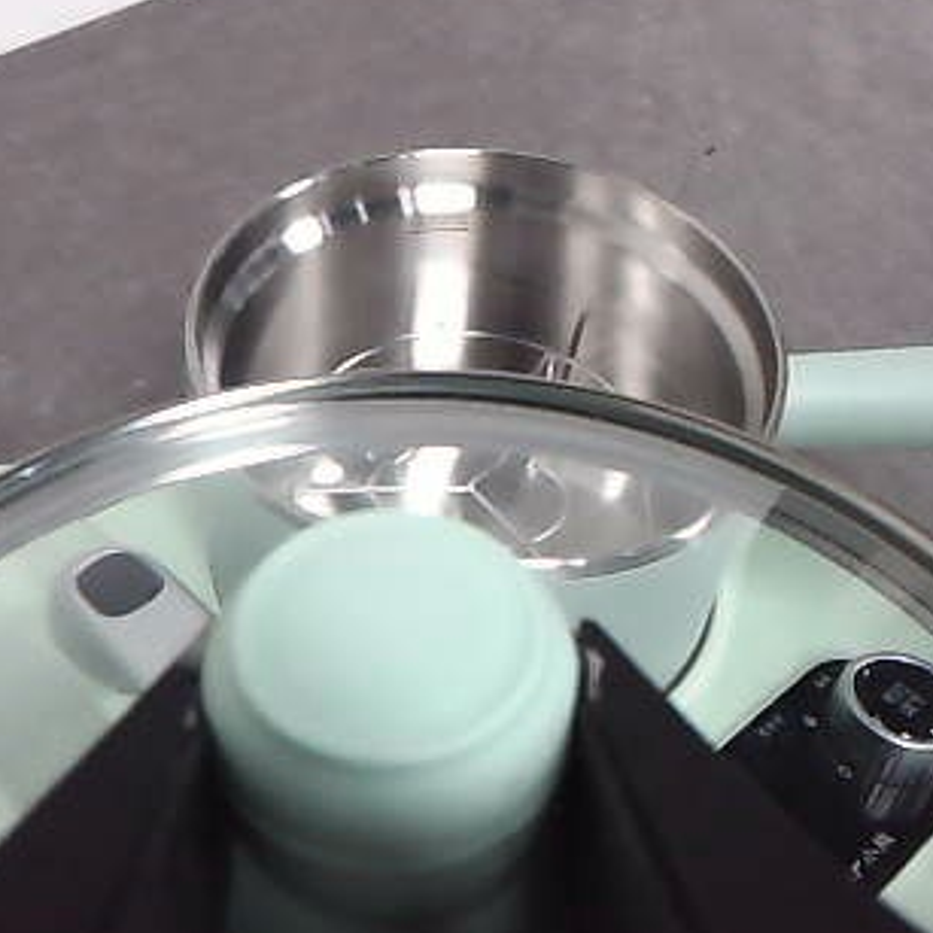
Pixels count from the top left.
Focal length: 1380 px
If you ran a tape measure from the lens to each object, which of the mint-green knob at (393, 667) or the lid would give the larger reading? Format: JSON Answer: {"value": "the lid"}
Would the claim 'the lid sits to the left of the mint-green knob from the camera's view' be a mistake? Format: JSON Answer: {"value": "yes"}
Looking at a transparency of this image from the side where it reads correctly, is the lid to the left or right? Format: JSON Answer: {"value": "right"}
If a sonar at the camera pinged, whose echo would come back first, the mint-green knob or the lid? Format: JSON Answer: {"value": "the mint-green knob"}
